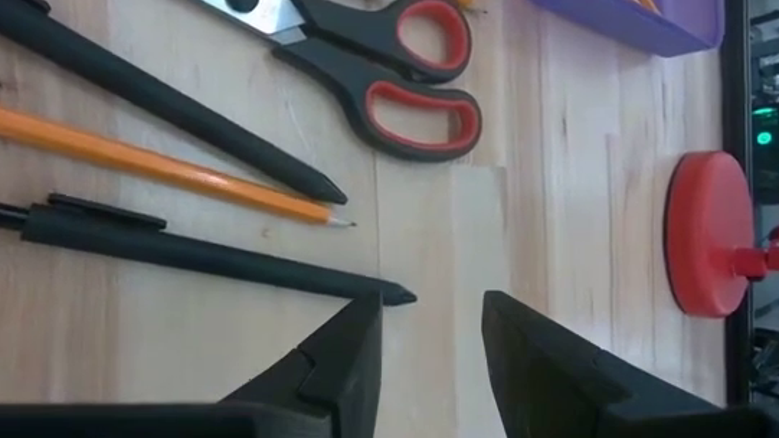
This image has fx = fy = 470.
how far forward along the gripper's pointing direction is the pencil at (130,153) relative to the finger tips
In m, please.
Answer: Approximately 0.036 m.
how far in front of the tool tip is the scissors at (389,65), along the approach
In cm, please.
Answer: Estimated 10.7 cm.
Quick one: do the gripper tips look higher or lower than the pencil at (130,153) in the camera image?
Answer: In the camera image, the gripper tips appear lower than the pencil at (130,153).
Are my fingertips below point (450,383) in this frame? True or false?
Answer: False.
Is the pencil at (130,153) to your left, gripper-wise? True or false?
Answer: True
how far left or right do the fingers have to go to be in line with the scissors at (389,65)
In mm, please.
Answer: My estimate is 12 mm to the left.
